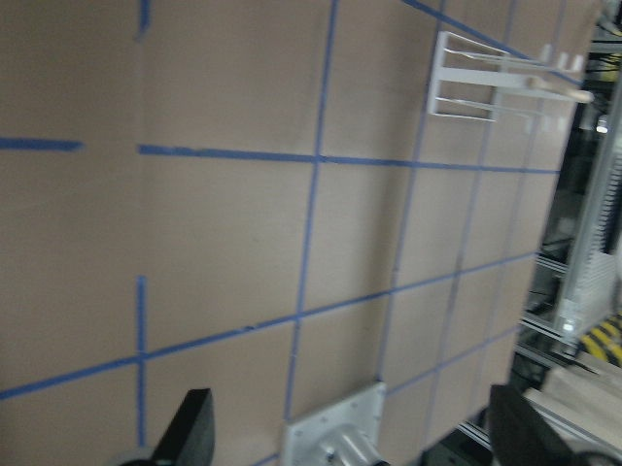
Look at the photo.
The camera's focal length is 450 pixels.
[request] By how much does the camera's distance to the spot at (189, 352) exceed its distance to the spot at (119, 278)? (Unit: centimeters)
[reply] 9.4
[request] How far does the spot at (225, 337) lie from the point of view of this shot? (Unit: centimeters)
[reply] 61.6
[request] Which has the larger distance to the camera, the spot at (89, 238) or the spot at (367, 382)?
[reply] spot at (367, 382)
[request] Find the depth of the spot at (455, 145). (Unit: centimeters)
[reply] 86.5
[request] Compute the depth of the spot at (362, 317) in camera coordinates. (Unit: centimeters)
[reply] 82.5
